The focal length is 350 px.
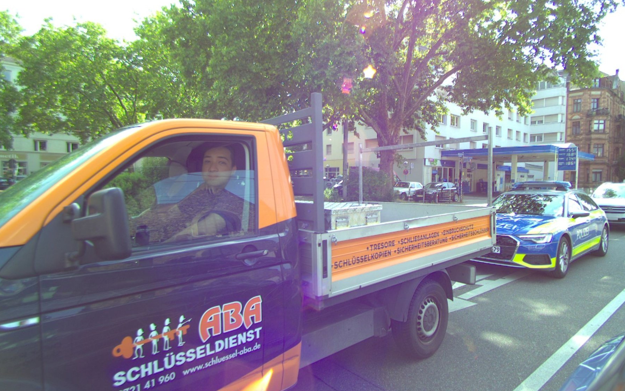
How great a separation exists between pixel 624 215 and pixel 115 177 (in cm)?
1503

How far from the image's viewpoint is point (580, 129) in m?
54.6

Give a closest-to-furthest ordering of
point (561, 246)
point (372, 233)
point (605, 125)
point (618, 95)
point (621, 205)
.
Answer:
point (372, 233) < point (561, 246) < point (621, 205) < point (605, 125) < point (618, 95)

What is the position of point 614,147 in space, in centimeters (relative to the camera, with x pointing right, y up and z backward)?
(4922, 759, -5676)

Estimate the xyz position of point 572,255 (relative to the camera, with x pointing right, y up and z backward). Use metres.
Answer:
(4.51, -1.00, -6.06)

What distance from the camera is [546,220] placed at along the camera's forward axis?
593cm

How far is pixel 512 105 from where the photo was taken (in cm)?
2151

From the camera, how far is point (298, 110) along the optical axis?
2.30 m

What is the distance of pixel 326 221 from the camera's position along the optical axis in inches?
192

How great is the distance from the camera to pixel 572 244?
6.06 meters

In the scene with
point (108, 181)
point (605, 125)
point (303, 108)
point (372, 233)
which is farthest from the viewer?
point (605, 125)

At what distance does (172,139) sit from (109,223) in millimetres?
518

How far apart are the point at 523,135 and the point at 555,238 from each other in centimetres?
5913

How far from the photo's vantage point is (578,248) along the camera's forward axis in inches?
248

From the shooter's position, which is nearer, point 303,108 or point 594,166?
point 303,108

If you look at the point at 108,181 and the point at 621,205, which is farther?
the point at 621,205

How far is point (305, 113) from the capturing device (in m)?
2.27

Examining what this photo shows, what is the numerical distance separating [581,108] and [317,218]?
6661 cm

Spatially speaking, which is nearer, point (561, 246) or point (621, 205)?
point (561, 246)

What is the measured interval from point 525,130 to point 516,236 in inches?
2364

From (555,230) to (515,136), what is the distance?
5595 centimetres

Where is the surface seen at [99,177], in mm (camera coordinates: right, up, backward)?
(-948, 77, -1548)

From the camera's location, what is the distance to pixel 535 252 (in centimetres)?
560
